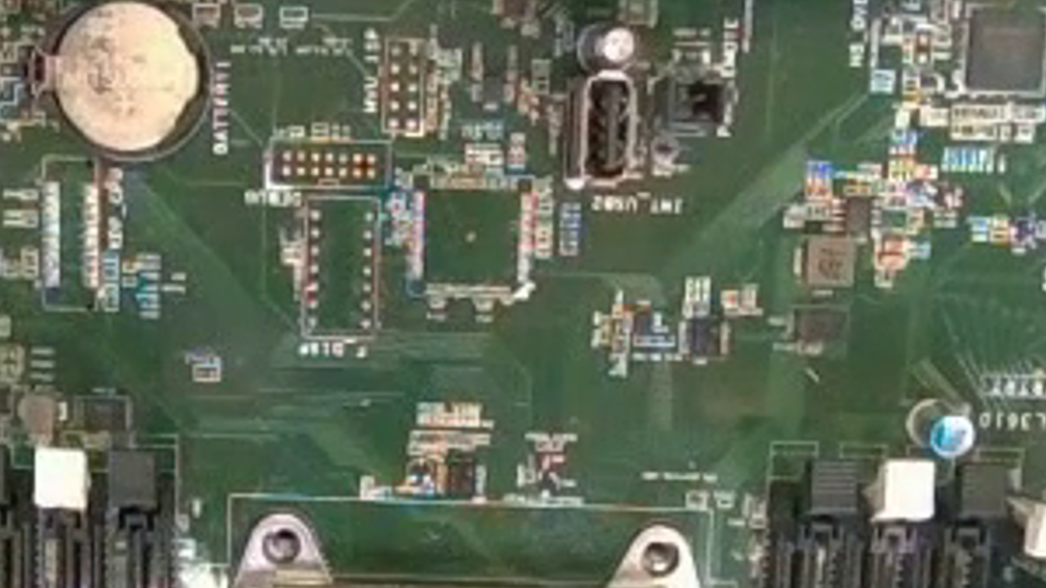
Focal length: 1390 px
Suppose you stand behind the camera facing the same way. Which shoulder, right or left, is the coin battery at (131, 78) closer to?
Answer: Left
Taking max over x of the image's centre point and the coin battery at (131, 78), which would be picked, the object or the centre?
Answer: The centre
